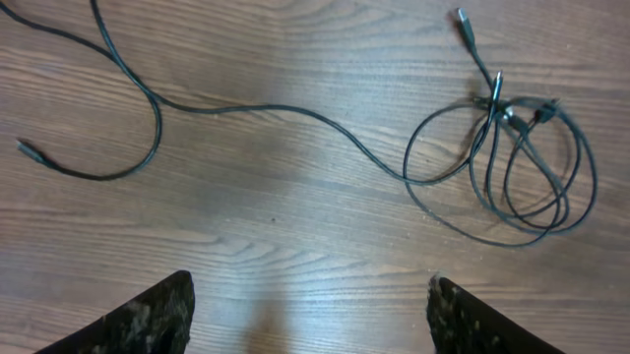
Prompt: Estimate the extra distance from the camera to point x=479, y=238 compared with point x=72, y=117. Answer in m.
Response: about 0.064 m

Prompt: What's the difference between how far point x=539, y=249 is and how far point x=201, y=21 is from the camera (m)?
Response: about 0.086 m

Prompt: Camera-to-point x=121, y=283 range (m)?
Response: about 0.384 m

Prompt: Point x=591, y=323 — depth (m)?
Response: about 0.443 m

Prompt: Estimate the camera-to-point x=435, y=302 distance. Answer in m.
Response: about 0.092 m

